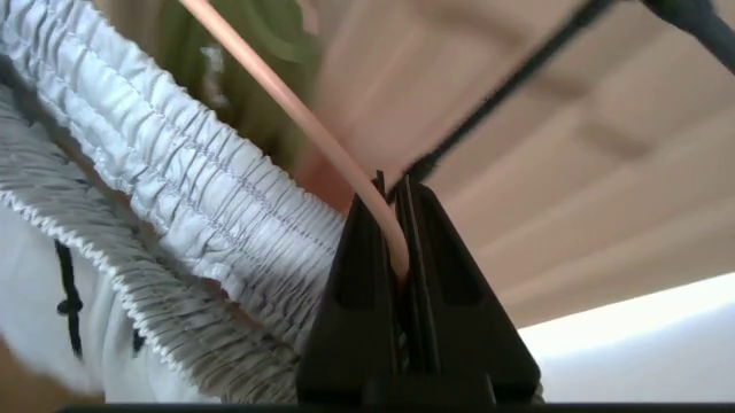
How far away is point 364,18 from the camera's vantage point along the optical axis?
0.59 metres

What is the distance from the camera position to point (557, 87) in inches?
24.93

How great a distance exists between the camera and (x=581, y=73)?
614 millimetres

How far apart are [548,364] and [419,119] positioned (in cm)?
86.1

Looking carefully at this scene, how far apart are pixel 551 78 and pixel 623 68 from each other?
10.5 centimetres

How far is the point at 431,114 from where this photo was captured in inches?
28.41

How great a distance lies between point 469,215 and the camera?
956 millimetres

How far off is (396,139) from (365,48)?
21.2cm

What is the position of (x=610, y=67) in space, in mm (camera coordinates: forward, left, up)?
(596, -390, 226)

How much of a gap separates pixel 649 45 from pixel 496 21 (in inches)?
9.28

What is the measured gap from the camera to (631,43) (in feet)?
1.84

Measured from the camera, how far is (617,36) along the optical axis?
1.819 feet

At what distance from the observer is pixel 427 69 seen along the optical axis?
63.9 centimetres

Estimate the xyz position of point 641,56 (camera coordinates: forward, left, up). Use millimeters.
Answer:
(573, -423, 233)

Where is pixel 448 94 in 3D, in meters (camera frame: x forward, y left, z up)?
(0.679, -0.147, 0.205)

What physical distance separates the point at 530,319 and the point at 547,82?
37.98 inches

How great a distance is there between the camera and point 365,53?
63.9 cm

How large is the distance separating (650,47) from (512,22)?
0.21 meters
